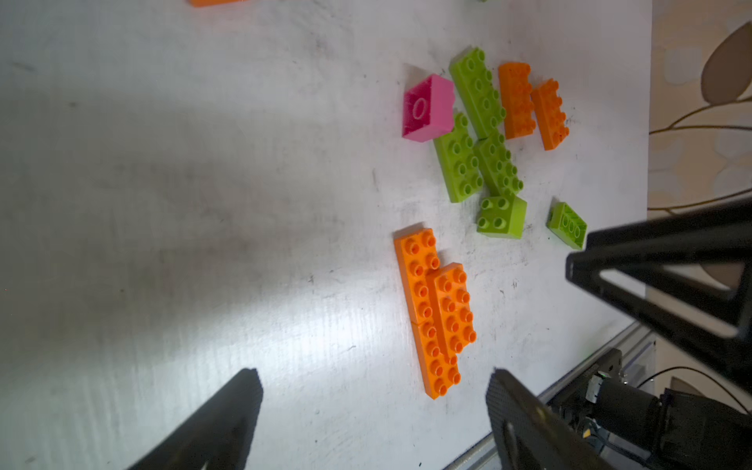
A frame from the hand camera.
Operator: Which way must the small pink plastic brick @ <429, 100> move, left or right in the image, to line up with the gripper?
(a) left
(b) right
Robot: a
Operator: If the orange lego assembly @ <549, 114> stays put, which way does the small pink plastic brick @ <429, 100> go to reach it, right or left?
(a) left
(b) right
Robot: b
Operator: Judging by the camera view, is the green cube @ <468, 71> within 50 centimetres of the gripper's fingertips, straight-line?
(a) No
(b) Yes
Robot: b
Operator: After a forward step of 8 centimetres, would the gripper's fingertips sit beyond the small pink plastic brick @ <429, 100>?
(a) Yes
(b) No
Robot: b
